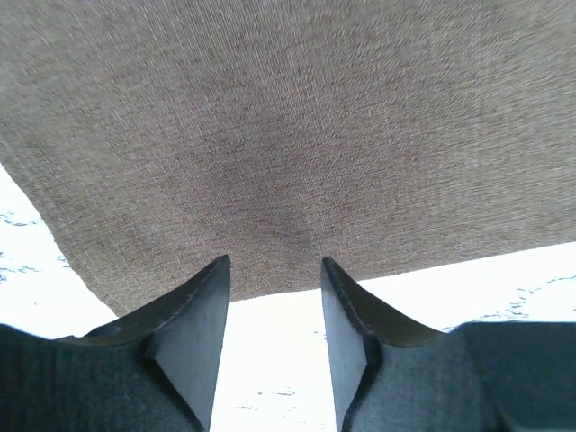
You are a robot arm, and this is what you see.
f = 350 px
Operator: What's the distance from the claw tips to the cloth at (389, 137)?
Robot: 3 inches.
